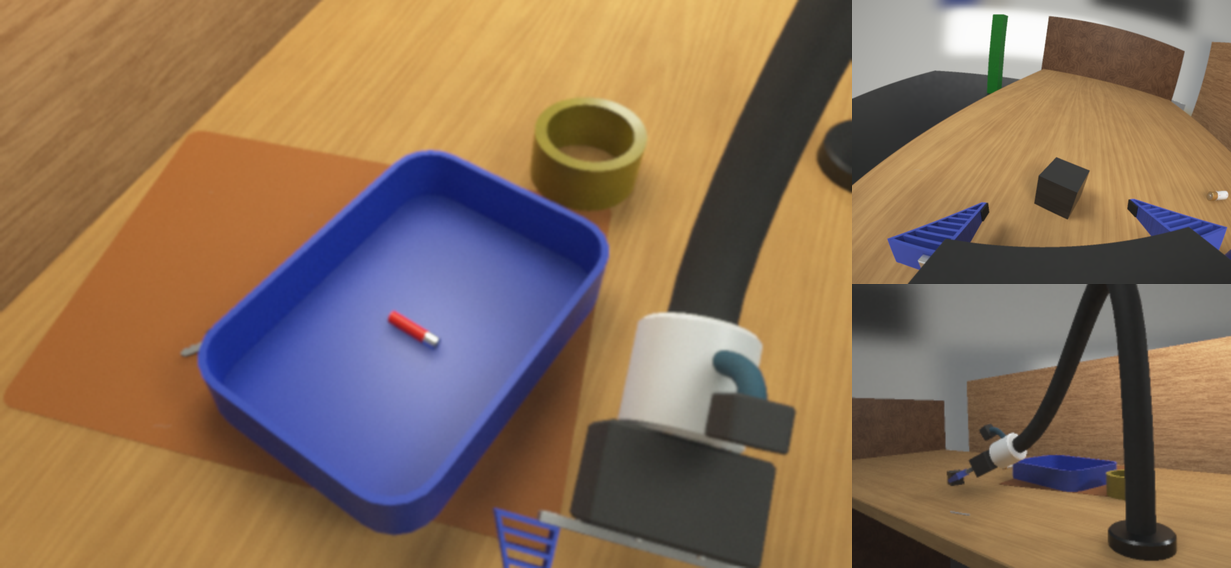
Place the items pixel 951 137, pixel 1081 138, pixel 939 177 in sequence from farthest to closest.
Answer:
pixel 1081 138 → pixel 951 137 → pixel 939 177

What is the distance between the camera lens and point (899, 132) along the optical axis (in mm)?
1683

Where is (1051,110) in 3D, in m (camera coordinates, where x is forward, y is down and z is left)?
(0.416, -0.069, -0.021)

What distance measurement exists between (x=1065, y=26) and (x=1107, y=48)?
0.817ft

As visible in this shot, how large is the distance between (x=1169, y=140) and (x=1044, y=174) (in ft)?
1.186

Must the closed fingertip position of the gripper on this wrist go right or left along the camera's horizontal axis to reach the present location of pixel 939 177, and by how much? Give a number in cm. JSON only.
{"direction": "left", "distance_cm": 12.8}

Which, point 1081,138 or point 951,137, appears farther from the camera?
point 1081,138

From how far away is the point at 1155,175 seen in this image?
246 millimetres

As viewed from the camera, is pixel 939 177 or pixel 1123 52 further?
pixel 1123 52

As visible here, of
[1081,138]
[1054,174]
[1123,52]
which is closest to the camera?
[1054,174]

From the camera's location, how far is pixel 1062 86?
65.6cm

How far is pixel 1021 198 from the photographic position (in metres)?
0.184

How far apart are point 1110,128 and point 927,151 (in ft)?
1.094

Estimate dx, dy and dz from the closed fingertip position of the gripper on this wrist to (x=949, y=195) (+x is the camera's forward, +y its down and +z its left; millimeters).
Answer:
(34, 4, 106)

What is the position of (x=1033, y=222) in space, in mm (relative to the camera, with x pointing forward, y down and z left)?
(160, 72, 7)

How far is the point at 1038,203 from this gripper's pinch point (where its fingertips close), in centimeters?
4.6

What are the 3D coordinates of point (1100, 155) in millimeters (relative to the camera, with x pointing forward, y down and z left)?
(276, 20, -89)

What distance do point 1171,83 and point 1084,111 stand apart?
79.1 centimetres

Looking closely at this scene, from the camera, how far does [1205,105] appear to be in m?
0.767

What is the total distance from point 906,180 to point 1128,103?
644 mm

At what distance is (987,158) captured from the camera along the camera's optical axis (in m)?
0.233

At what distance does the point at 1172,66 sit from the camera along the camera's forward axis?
0.814 meters

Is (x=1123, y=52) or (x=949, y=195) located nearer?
(x=949, y=195)

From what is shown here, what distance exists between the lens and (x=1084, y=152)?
278 mm

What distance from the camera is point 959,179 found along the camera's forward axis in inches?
7.57

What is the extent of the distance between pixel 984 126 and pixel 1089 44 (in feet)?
2.731
